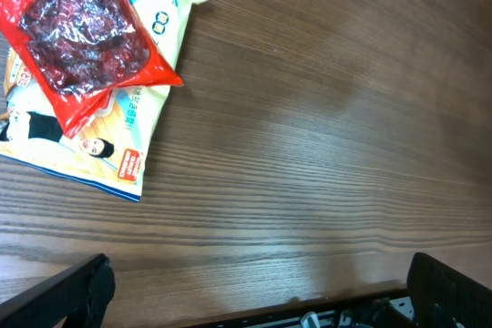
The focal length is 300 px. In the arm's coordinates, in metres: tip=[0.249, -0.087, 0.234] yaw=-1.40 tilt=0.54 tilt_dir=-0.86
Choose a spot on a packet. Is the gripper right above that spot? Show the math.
Packet: at (97, 158)
Spot straight below the gripper: (152, 156)
Gap right in the picture: about -0.049 m
Gap up in the picture: about 0.008 m
Picture right, in the arm's axes = (cos(yaw), sin(yaw)) = (cos(-1.40), sin(-1.40)) = (0.170, -0.985)
Picture up, in the arm's axes = (-sin(yaw), cos(yaw)) = (0.985, 0.170)
Move = gap right * picture right + gap up * picture up = -0.049 * (0.170, -0.985) + 0.008 * (0.985, 0.170) = (0.000, 0.050) m
Target = tip + move = (0.249, -0.087) + (0.000, 0.050) = (0.249, -0.037) m
Distance to move = sqrt(0.000^2 + 0.050^2) = 0.050 m
Lined up (within 0.02 m)? 0.050 >= 0.02, so no
